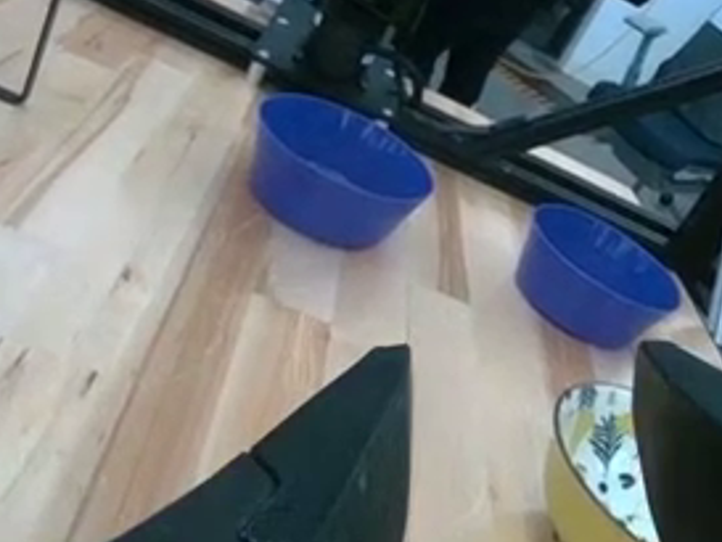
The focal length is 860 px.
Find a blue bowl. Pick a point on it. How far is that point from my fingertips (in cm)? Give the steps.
Where the fingertips would meet: at (532, 389), depth ≈ 11.0 cm
Blue bowl: at (337, 149), depth ≈ 59.1 cm
Forward = object depth − fingertip depth = 59.1 − 11.0 = 48.1 cm
Right of the fingertips ≈ -9.0 cm
Down from the fingertips ≈ -8.1 cm
Total distance = √(forward² + right² + down²) = √(48.1² + (-9.0)² + (-8.1)²) = 49.6 cm
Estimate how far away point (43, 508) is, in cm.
28.0
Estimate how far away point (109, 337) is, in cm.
36.3
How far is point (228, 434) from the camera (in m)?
0.349
